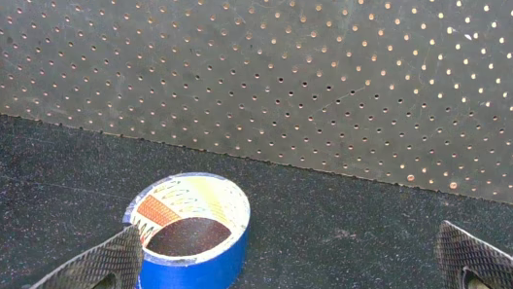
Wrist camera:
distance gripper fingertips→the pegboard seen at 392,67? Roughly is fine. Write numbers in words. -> Ten inches.
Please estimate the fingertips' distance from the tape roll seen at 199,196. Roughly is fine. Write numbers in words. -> Eight inches.
